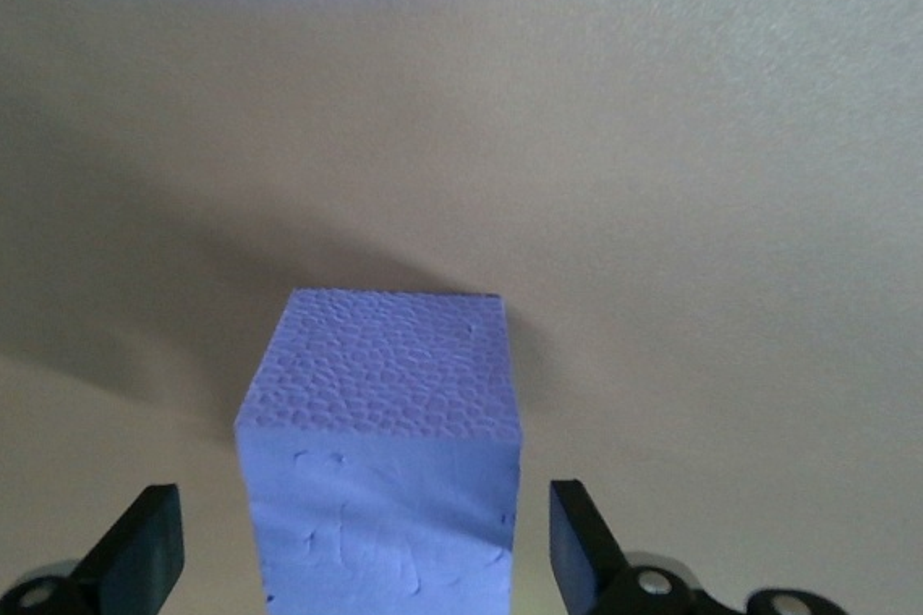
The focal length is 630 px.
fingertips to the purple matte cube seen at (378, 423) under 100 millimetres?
Yes
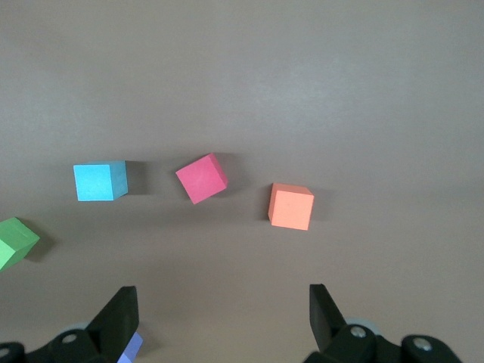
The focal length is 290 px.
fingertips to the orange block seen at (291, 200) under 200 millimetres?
No
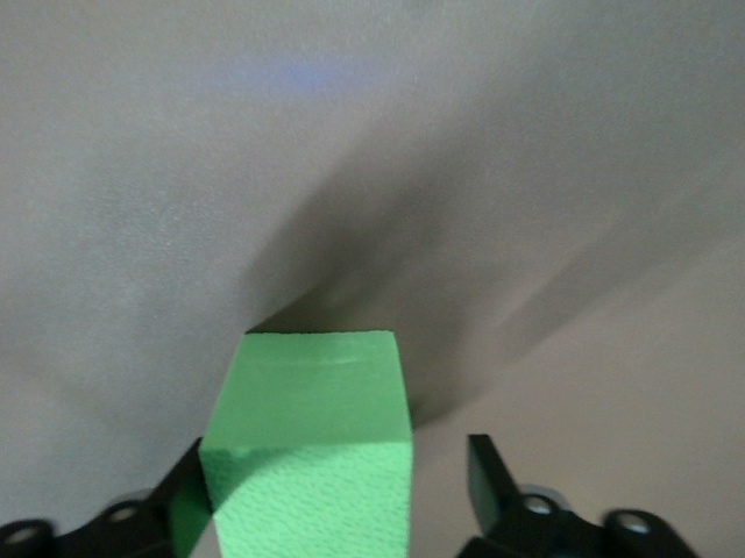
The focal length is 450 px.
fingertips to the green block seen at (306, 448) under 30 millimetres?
No
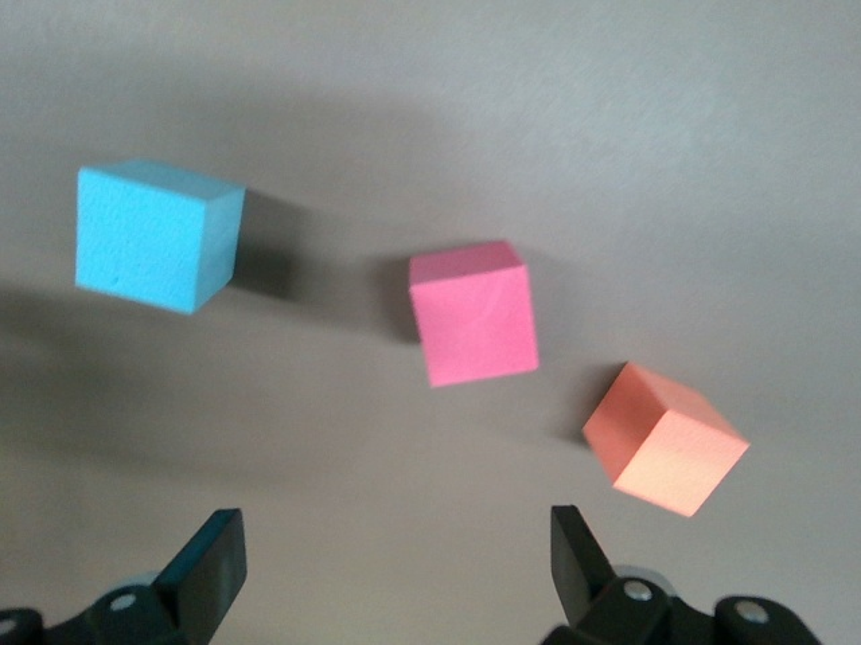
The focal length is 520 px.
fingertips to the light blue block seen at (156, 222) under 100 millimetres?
No
